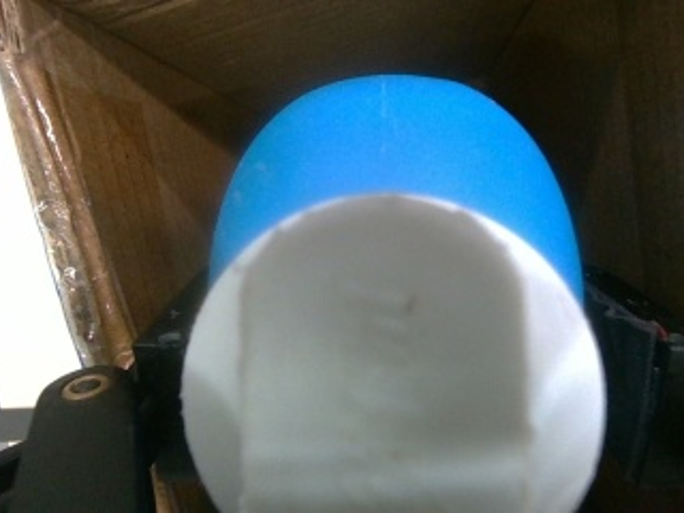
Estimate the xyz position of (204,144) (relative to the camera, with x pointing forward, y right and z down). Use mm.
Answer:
(117, -34, -28)

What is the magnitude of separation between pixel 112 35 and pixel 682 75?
3.81 inches

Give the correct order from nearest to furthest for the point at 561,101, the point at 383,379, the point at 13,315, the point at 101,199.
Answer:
the point at 383,379
the point at 101,199
the point at 561,101
the point at 13,315

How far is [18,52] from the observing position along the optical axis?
0.218 feet

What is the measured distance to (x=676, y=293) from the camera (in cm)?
6.9

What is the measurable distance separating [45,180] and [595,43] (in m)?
0.10

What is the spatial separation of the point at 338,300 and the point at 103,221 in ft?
0.15

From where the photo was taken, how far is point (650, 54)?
0.243ft

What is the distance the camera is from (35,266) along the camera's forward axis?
0.899 ft

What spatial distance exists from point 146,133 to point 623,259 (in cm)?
9.6

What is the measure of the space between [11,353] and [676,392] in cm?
33.4

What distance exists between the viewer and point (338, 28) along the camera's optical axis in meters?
0.11

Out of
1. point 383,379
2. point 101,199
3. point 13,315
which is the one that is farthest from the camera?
point 13,315

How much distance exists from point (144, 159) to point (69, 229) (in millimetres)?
26

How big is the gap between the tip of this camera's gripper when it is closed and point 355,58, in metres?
0.07

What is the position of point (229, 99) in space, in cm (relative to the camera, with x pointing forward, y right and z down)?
(13.6, -3.3, -4.6)

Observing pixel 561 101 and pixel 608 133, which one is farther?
pixel 561 101

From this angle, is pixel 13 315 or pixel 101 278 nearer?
pixel 101 278

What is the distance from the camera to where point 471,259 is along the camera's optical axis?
53 millimetres

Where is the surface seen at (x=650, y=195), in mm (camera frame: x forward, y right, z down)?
(80, 55, -11)

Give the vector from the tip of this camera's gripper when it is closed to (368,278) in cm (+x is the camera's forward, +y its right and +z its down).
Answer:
(-5.8, -1.0, -0.5)

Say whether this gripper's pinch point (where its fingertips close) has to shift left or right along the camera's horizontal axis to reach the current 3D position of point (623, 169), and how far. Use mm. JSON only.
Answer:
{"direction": "right", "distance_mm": 41}

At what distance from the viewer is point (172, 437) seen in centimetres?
6.7

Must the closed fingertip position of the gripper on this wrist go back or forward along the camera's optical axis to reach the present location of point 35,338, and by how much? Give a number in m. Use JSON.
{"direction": "forward", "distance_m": 0.167}

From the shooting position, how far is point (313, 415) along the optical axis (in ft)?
0.18

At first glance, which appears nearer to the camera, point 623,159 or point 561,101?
point 623,159

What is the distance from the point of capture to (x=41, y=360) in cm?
28.1
